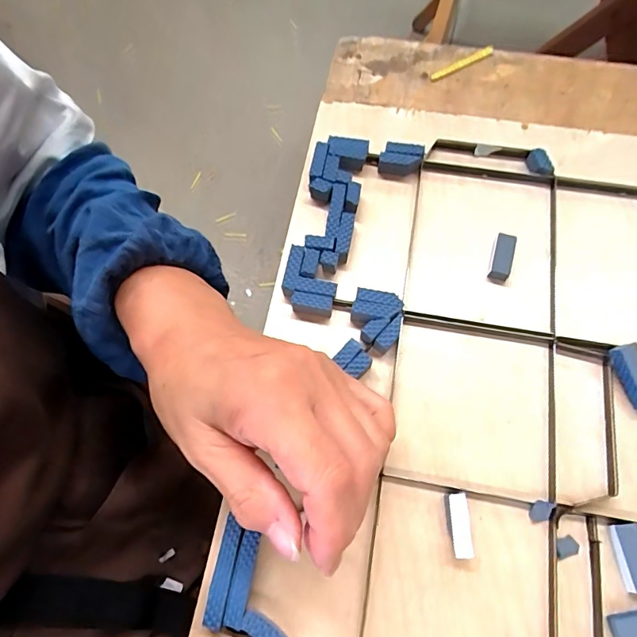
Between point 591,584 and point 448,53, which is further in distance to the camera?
point 448,53

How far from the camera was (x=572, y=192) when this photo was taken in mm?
305

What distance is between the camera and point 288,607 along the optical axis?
210 millimetres

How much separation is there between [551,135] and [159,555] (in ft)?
1.450

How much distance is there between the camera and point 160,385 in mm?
196

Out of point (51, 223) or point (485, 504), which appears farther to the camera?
point (51, 223)

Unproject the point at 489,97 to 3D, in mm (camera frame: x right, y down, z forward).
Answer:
(138, -178, 368)

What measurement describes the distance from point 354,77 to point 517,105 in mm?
132

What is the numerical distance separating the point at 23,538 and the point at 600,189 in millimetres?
420

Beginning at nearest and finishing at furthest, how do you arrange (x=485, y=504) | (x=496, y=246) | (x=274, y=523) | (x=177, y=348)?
(x=274, y=523)
(x=177, y=348)
(x=485, y=504)
(x=496, y=246)

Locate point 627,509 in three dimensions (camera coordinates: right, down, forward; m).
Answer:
(0.156, 0.097, 0.222)

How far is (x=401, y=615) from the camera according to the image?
0.208m

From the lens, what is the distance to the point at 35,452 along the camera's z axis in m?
0.247

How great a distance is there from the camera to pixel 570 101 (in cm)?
36.0

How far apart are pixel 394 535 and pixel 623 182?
0.270 meters

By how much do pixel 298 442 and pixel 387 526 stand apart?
0.101m

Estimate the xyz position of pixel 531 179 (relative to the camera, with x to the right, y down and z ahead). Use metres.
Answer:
(0.144, -0.093, 0.306)

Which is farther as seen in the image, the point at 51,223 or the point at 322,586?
the point at 51,223

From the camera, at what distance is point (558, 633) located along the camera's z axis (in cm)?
20.5

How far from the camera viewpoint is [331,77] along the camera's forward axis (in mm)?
379

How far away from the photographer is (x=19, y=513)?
0.239m

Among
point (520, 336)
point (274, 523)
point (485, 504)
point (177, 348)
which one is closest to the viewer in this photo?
point (274, 523)

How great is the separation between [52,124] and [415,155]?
0.789 feet
